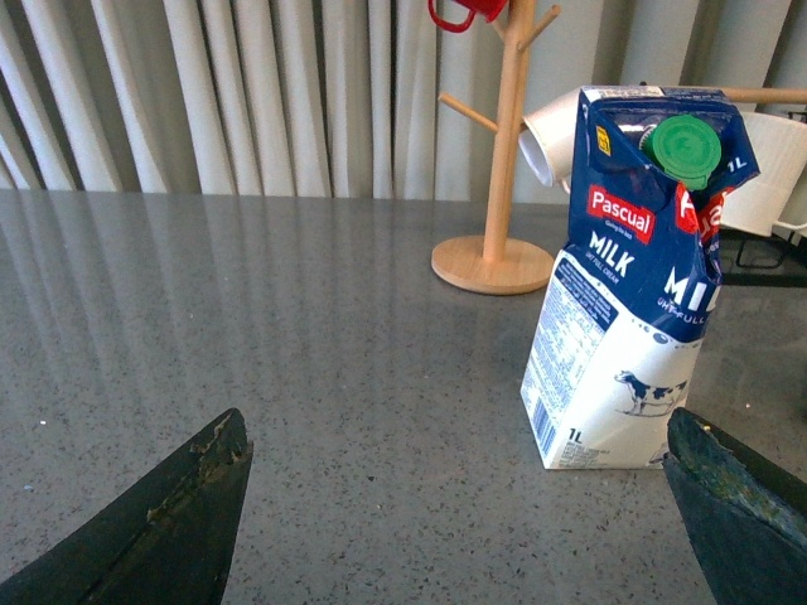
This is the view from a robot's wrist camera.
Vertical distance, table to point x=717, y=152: 18.1 cm
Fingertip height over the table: 15.3 cm
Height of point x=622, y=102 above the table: 19.6 cm
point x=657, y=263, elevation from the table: 13.6 cm
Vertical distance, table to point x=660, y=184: 17.0 cm
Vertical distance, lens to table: 22.2 cm
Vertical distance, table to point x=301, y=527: 0.0 cm
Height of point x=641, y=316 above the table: 11.2 cm
